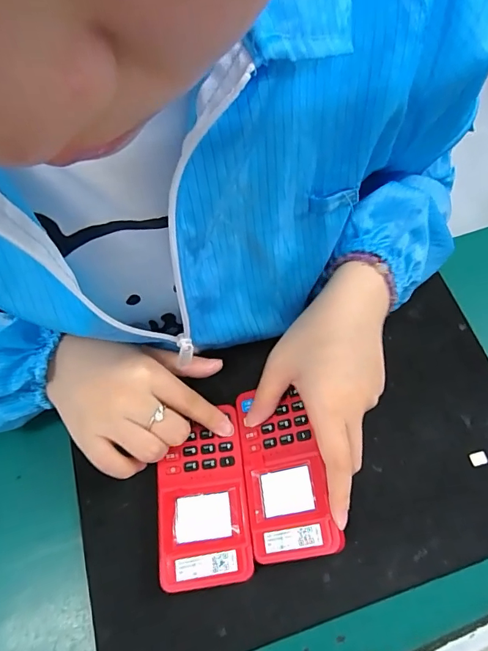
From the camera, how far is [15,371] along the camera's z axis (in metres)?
0.29

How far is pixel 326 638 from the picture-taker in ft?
0.91

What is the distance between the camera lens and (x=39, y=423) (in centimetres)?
34.8

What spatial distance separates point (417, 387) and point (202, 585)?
221 mm

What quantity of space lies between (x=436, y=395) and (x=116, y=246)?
0.27 meters

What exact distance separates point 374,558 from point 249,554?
9.1 cm

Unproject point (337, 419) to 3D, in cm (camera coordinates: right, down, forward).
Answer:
(6.1, 6.1, 26.8)

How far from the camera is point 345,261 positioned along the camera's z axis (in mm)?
302

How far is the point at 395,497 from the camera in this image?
1.008 feet

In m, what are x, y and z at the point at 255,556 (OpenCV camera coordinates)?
(0.008, 0.154, 0.275)

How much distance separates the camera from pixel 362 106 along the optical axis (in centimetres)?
24.2

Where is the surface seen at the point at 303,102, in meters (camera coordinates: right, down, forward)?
(0.033, -0.120, 0.233)

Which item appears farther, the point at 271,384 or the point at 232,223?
the point at 271,384

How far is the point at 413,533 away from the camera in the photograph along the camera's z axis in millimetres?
293

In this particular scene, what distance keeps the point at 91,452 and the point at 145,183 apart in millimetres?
170

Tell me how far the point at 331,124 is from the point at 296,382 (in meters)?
0.16

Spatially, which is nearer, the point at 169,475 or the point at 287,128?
the point at 287,128

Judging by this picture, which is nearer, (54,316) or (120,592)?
(54,316)

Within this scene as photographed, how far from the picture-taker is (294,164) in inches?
10.07

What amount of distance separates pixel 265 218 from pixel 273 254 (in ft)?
0.10

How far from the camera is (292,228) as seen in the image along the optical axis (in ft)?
0.95
